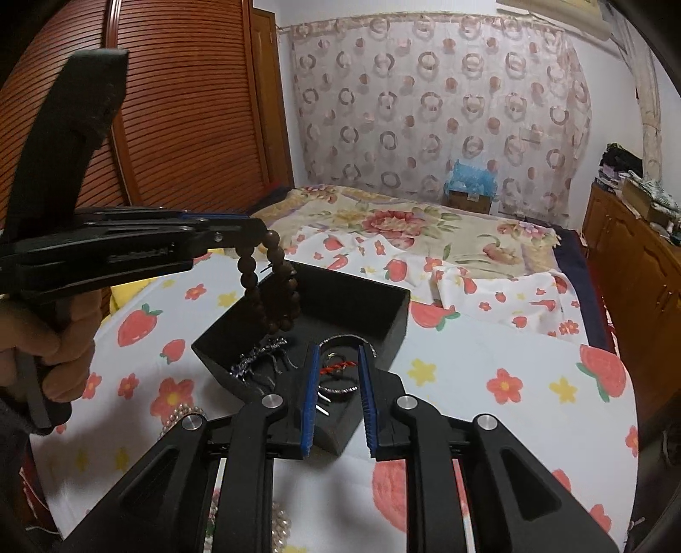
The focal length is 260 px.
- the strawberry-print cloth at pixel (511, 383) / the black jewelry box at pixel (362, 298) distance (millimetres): 155
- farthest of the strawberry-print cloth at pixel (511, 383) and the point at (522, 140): point at (522, 140)
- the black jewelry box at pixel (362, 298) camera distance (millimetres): 227
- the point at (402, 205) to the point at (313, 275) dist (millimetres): 1106
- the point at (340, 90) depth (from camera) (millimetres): 1614
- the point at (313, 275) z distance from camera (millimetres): 245
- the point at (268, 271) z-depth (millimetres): 350
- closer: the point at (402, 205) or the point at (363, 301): point at (363, 301)
